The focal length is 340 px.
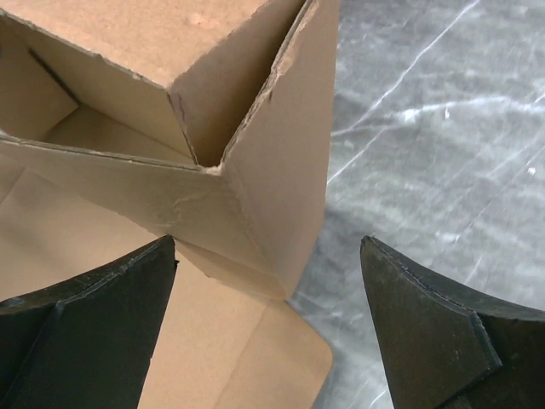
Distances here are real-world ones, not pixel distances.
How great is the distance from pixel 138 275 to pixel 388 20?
1.005 feet

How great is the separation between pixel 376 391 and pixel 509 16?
1.079 feet

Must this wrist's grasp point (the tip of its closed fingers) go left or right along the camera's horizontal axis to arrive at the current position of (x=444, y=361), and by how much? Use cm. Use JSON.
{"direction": "right", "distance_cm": 4.2}

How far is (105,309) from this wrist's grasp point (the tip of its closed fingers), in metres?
0.07

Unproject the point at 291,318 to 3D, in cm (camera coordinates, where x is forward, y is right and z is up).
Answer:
(24.8, 0.9, -8.6)

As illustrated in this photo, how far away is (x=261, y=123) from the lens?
88 millimetres

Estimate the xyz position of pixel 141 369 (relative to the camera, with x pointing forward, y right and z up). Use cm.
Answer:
(11.4, -4.7, -5.7)

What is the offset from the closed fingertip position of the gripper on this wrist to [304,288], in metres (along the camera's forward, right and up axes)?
(0.103, 0.025, -0.046)

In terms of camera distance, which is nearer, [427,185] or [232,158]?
[232,158]

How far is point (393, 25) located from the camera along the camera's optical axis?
30.0 cm

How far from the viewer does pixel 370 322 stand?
0.794 feet

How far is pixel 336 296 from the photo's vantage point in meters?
0.25

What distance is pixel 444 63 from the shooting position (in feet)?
0.94

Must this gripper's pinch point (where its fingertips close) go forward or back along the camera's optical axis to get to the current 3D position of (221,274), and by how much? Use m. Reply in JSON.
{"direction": "forward", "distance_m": 0.074}

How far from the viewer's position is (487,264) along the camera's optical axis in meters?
0.24

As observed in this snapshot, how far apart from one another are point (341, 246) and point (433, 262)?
0.07 m

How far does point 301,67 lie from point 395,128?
198 mm

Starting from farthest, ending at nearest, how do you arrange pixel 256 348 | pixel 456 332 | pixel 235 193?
pixel 256 348 → pixel 235 193 → pixel 456 332

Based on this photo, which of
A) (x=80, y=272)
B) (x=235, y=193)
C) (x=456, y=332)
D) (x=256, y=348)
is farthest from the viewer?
(x=80, y=272)

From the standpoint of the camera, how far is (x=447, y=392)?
0.07 meters

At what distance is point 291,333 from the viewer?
0.24 meters

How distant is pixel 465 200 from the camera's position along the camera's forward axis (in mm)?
256

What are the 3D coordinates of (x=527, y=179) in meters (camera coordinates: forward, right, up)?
(0.255, 0.192, 0.018)

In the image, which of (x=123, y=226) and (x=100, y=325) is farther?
(x=123, y=226)

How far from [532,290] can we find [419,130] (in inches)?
5.63

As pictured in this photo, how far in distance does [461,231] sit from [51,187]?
0.34 metres

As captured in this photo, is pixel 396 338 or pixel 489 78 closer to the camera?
pixel 396 338
